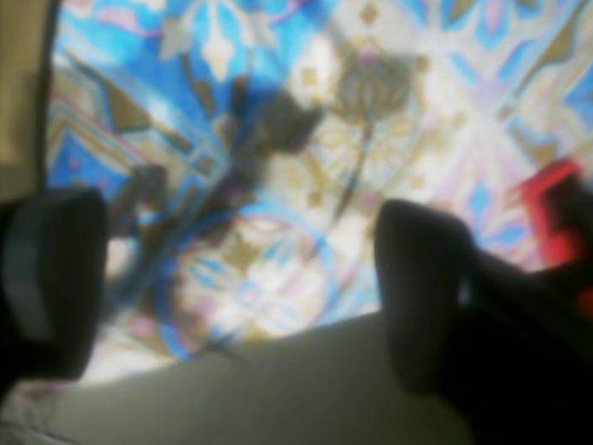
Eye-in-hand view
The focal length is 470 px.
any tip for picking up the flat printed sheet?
Pinch it by an edge and lift slowly.

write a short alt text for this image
Blurry wrist-camera view of dark gripper fingers over a colorful patterned sheet.

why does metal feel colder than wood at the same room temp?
Metal conducts heat away from your skin faster than wood does.

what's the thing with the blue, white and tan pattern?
It looks like a sheet of patterned material, possibly cloth, with a tile-like print.

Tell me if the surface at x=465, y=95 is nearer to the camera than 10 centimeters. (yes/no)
No

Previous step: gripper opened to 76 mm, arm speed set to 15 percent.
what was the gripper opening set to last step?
76 mm

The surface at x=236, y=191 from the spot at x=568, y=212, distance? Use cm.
16.8 centimeters

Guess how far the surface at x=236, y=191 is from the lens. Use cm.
19.4 centimeters

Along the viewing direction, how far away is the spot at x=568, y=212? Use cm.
25.1 centimeters

